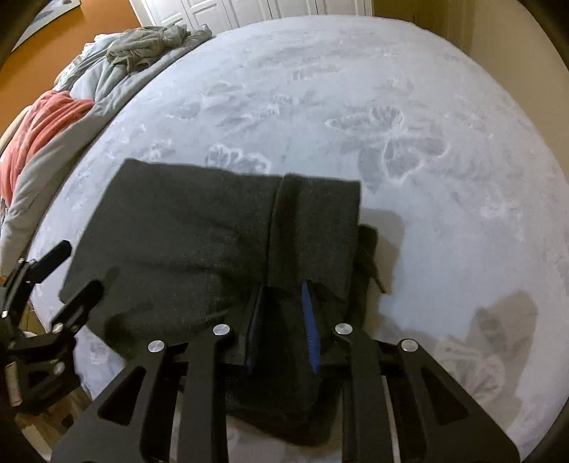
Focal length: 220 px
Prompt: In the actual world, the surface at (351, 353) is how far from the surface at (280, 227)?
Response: Best guess: 7.8 centimetres.

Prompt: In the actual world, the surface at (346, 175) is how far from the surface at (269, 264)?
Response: Best guess: 10.6 centimetres.

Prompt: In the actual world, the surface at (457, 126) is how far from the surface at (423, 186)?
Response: Best guess: 14.0 centimetres.

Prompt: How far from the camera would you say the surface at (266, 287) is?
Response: The depth is 11.8 centimetres.

